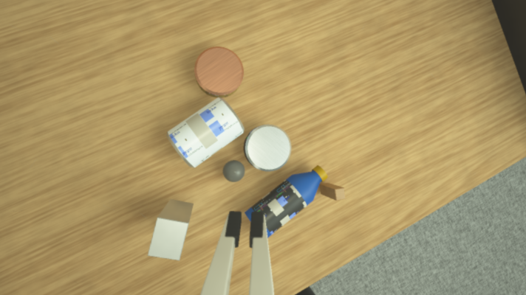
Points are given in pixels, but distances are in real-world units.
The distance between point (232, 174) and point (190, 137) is 9.8 centimetres.
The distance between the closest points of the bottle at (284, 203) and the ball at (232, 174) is 5.0 centimetres.
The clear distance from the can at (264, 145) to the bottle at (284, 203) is 2.4 centimetres.
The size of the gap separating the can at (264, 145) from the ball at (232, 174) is 1.2 centimetres.
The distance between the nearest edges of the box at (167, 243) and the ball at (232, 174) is 7.2 centimetres.
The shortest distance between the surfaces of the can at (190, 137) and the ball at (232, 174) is 2.8 centimetres.
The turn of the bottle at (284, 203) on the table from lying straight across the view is 36°.
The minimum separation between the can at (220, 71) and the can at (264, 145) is 7.5 centimetres.
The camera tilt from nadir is 11°.
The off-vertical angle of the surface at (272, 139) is 90°.
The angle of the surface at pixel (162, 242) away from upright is 90°.
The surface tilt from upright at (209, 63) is 90°.
